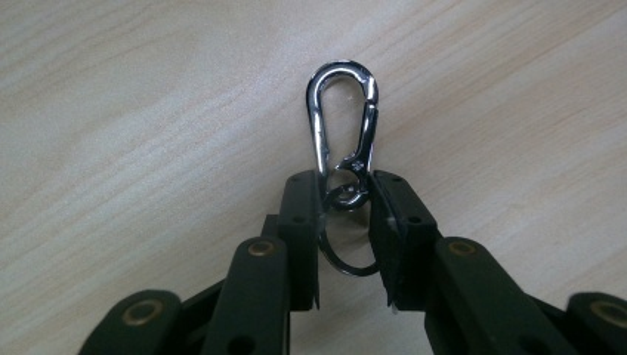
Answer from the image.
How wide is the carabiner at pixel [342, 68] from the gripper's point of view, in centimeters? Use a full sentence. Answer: A gripper closing on the carabiner at pixel [342, 68] needs an opening of about 2.0 cm.
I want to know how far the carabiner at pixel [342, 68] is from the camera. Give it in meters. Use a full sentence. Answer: The depth of the carabiner at pixel [342, 68] is 0.104 m.
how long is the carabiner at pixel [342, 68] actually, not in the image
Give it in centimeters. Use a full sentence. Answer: The longest visible dimension of the carabiner at pixel [342, 68] is 4.8 cm.
